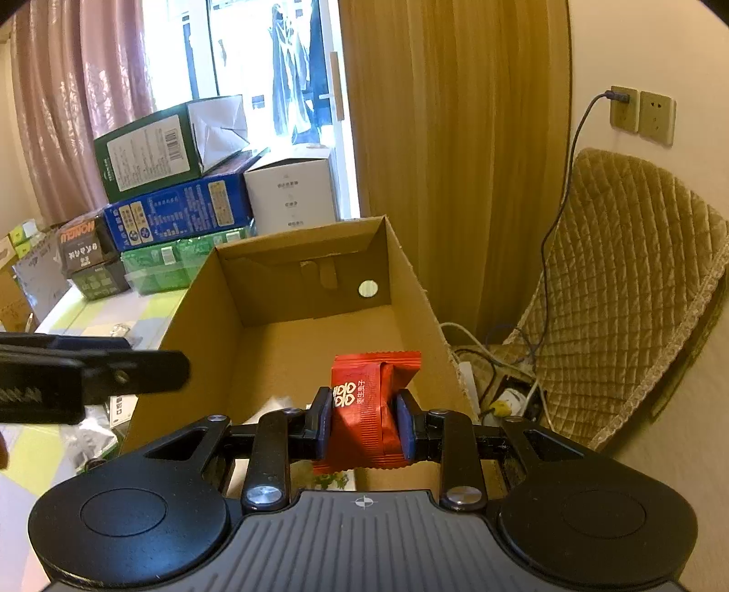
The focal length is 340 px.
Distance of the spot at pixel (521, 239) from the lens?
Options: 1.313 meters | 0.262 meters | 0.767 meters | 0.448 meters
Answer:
0.767 meters
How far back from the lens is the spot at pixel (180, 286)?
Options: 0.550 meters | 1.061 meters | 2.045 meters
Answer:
0.550 meters
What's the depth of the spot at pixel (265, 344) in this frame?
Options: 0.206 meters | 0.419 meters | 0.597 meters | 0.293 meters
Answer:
0.419 meters
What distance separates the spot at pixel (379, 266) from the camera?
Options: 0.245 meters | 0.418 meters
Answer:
0.418 meters
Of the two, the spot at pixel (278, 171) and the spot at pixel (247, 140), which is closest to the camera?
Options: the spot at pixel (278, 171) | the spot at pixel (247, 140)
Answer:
the spot at pixel (278, 171)
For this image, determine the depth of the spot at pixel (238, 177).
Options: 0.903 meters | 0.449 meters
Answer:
0.449 meters
